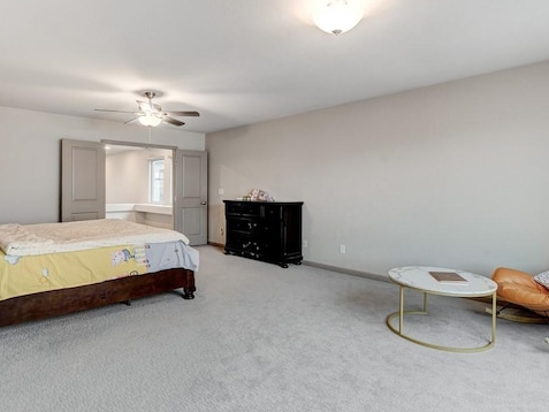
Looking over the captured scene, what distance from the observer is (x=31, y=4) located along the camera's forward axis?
209 centimetres

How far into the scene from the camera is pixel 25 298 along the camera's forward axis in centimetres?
269

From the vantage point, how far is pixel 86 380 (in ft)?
6.83

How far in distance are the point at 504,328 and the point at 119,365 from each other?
126 inches

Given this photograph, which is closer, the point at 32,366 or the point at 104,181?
the point at 32,366

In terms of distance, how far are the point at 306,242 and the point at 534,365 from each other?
329cm

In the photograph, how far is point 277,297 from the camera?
3.80 meters

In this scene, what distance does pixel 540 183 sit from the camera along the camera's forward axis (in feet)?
11.4

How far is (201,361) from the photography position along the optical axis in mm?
2367

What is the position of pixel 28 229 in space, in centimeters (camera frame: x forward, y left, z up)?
(378, 292, -28)

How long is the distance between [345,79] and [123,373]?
3510mm

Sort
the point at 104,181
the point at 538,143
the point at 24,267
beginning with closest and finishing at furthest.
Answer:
the point at 24,267
the point at 538,143
the point at 104,181

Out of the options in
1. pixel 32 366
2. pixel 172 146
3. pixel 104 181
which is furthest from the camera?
pixel 172 146

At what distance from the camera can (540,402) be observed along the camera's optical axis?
2.08 m

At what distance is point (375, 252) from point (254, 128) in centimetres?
311

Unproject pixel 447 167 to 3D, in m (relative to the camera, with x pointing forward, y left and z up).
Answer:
(4.03, -2.00, 0.46)

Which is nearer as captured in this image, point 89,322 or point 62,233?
point 89,322

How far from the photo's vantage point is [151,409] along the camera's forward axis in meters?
1.85

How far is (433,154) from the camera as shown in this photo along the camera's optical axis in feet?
13.5

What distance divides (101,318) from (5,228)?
5.77ft

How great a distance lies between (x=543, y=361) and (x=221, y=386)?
90.0 inches

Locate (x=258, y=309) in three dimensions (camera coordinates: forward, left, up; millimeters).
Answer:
(3428, 175, -1041)
